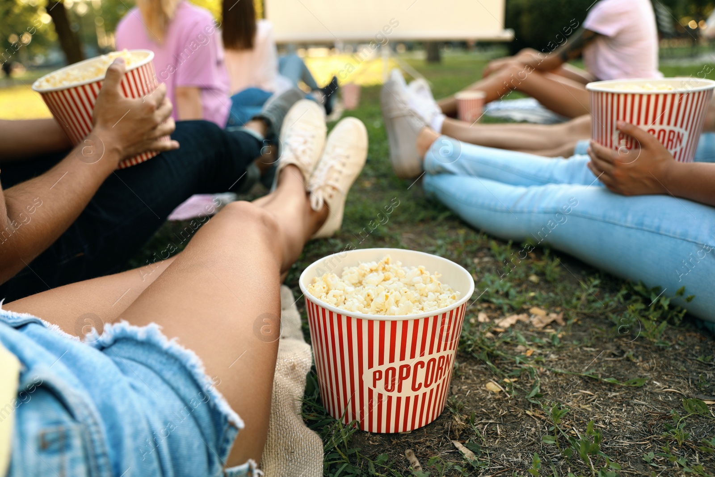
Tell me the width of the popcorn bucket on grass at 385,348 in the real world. approx. 19.6 cm
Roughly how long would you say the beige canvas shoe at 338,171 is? approx. 22.6 cm
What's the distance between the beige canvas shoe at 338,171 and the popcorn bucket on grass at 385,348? approx. 52.4 cm
